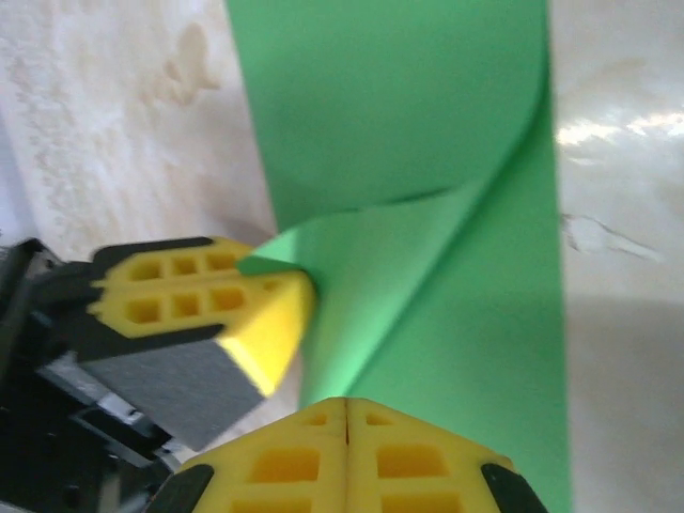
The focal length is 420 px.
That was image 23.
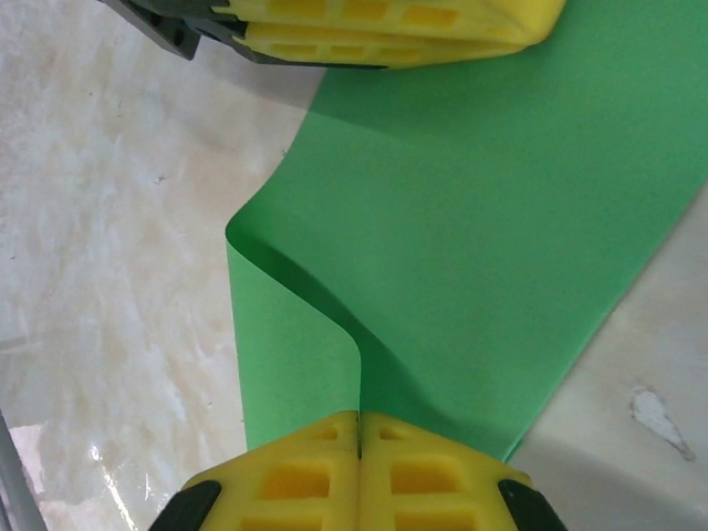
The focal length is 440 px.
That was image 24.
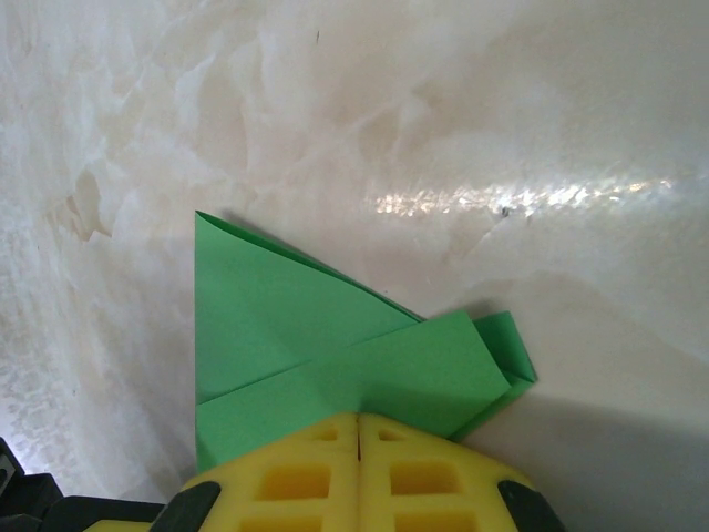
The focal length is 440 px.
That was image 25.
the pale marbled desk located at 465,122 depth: 6.6cm
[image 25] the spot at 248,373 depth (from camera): 11.5cm
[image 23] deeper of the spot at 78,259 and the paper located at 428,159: the spot at 78,259
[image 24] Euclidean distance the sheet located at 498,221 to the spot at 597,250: 2.0cm
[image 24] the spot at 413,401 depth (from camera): 10.2cm
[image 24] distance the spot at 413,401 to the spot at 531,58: 8.1cm
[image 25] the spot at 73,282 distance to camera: 20.8cm
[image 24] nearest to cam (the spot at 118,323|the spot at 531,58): the spot at 531,58
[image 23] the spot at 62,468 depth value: 11.0cm
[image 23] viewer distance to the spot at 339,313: 13.4cm
